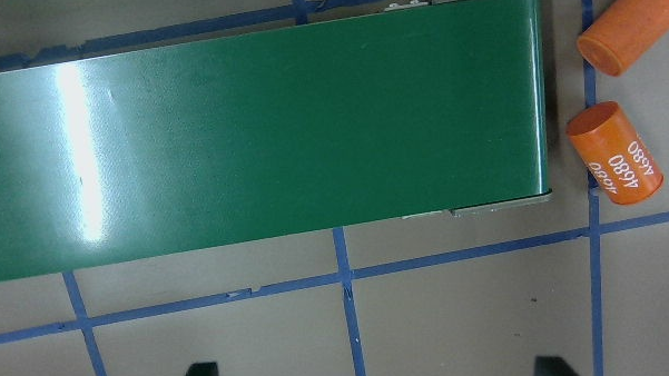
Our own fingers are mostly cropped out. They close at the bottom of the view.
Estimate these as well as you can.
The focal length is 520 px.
fingertips → the orange cylinder seen at [656, 1]: 39 centimetres
